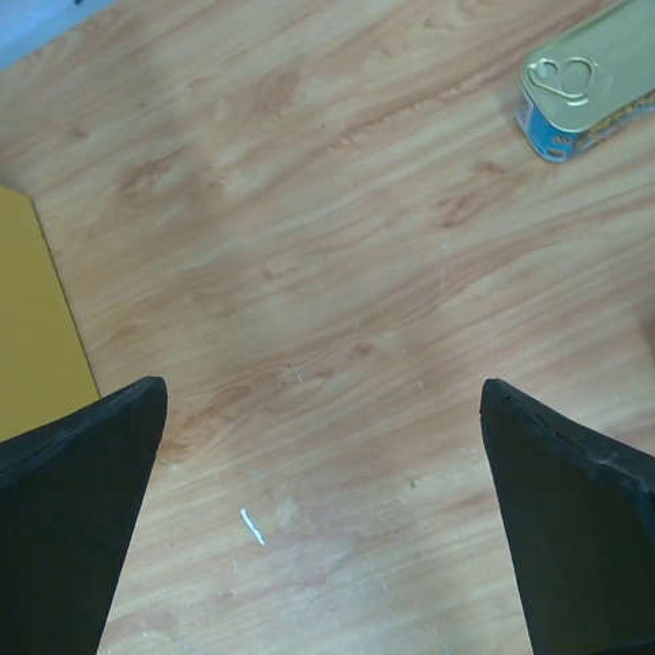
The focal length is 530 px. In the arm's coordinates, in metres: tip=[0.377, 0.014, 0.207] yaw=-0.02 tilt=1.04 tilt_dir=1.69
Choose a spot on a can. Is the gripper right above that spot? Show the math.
Can: pixel (616, 68)
Going straight down, the gripper lands at: (400, 401)
Gap right in the picture ≈ 0.123 m
Gap up in the picture ≈ 0.177 m
Picture right, in the arm's axes = (cos(yaw), sin(yaw)) = (cos(-0.02), sin(-0.02)) = (1.000, -0.020)
Picture up, in the arm's axes = (-sin(yaw), cos(yaw)) = (0.020, 1.000)
Move = gap right × picture right + gap up × picture up = 0.123 × (1.000, -0.020) + 0.177 × (0.020, 1.000) = (0.127, 0.175) m
New position = tip + move = (0.377, 0.014) + (0.127, 0.175) = (0.504, 0.189) m
Length of the move = √(0.127² + 0.175²) = 0.216 m
Lined up (within 0.02 m)? 0.216 ≥ 0.02, so no
